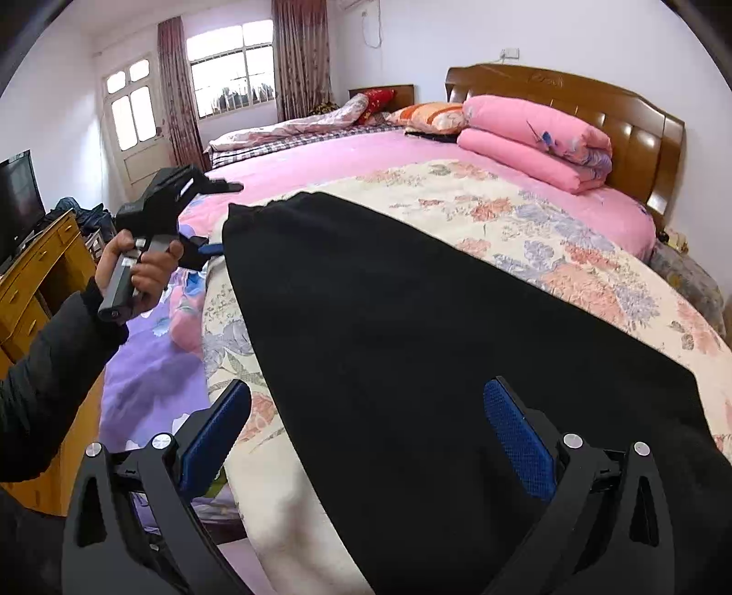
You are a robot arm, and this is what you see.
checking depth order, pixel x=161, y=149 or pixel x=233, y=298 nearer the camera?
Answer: Pixel x=233, y=298 is nearer the lens.
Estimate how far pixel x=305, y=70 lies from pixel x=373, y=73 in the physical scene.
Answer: ~1.279m
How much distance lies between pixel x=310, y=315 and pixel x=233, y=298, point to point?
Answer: Straight line: 0.108m.
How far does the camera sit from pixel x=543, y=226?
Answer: About 0.360m from the camera.
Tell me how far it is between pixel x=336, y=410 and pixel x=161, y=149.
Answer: My estimate is 4.478m.
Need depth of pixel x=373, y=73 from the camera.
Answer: 2.611m.
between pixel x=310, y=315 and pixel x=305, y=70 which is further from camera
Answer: That would be pixel x=305, y=70.
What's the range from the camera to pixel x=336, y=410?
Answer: Depth: 0.163m.
